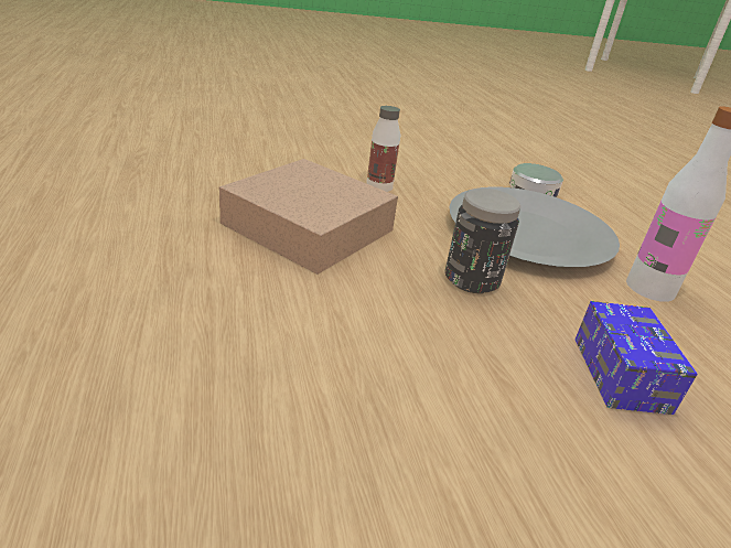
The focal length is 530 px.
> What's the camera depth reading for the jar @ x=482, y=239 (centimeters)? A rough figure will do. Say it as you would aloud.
Fifty-eight centimetres
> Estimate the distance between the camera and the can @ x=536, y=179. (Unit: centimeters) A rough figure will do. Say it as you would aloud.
Eighty-seven centimetres
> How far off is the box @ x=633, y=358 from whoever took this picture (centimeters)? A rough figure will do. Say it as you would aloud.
Forty-seven centimetres
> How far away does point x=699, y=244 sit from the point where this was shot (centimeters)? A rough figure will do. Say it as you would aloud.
Sixty-two centimetres
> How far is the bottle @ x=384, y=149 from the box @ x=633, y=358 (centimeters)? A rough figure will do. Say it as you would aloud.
Forty-seven centimetres
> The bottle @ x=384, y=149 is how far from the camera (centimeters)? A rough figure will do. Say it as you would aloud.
Eighty centimetres
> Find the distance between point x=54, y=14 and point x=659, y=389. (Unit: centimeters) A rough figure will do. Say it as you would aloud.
Two hundred six centimetres
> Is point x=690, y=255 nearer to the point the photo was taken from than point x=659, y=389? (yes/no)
No
